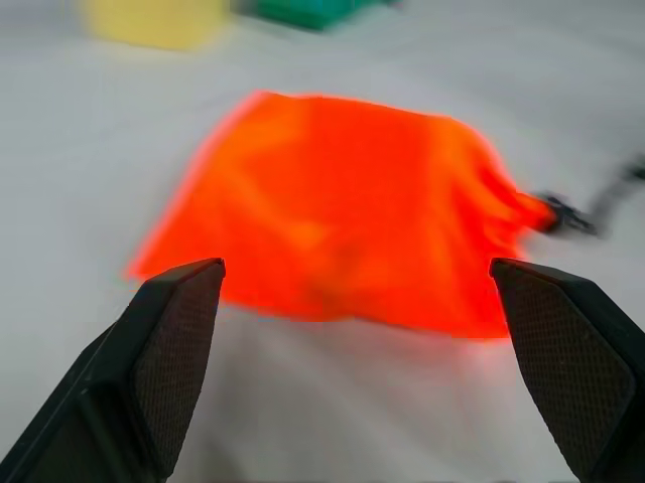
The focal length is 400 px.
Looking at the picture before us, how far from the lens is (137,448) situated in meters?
0.063

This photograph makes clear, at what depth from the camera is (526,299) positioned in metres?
0.088

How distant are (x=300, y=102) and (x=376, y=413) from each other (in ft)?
0.603

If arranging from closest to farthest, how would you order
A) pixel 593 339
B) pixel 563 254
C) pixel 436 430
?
pixel 593 339, pixel 436 430, pixel 563 254

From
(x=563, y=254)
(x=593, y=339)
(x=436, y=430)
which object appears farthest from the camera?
(x=563, y=254)

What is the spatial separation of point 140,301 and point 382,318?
0.354 feet

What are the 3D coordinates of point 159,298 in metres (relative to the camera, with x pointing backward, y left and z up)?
(-0.072, 0.030, -0.010)

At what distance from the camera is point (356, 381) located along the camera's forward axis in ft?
0.468

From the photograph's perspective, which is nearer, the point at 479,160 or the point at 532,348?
the point at 532,348

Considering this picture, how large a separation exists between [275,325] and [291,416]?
0.036 m

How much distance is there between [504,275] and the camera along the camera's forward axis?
99 mm

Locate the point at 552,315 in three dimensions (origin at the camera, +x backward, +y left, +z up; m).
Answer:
(-0.077, -0.045, -0.014)

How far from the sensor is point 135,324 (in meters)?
0.066

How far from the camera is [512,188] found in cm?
19.9

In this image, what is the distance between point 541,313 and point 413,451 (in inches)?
2.69

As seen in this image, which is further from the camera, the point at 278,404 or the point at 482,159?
the point at 482,159

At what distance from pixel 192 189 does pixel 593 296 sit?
6.96 inches

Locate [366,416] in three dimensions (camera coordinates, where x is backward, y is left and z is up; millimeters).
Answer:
(-134, -15, -59)

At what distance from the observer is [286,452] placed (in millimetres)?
122

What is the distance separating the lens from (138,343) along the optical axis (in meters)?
0.062

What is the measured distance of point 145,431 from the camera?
62 millimetres

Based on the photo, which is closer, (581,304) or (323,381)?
(581,304)

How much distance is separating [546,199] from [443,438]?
0.153 m
